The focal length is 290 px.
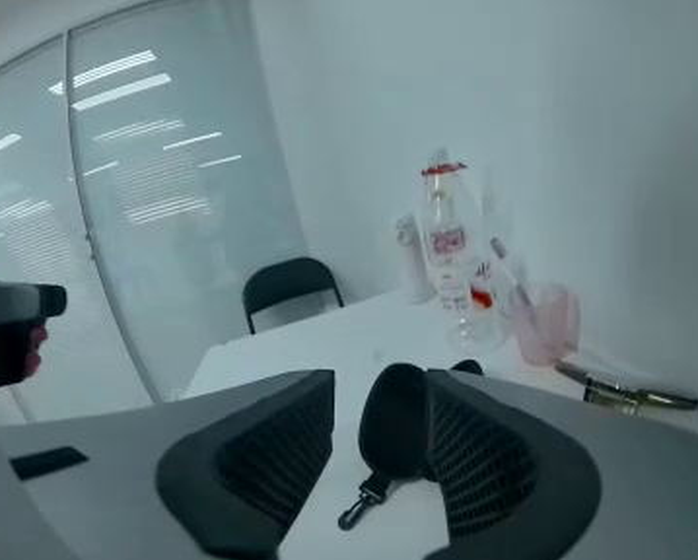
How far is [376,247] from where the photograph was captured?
1139 millimetres

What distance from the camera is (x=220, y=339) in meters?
1.566

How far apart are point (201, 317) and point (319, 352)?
1185 mm

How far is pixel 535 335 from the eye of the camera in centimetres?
35.7

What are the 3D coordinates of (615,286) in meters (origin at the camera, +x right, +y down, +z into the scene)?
(0.292, 0.019, 0.255)

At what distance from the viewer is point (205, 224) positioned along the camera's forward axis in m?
1.421

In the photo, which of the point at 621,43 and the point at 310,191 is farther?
the point at 310,191

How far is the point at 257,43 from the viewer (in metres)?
1.228

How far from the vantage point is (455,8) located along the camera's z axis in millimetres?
304

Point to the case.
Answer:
(395, 420)

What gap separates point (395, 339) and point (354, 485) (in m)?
0.301

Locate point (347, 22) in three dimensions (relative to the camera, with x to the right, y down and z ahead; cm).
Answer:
(-2.2, -79.2, 70.3)

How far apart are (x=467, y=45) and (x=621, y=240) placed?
33.9 centimetres

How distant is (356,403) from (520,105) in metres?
0.458

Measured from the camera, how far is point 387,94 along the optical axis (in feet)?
2.051

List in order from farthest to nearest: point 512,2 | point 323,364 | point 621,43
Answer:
1. point 323,364
2. point 512,2
3. point 621,43

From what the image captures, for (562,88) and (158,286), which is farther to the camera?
(158,286)

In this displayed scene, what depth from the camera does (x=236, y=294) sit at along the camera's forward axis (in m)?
1.528
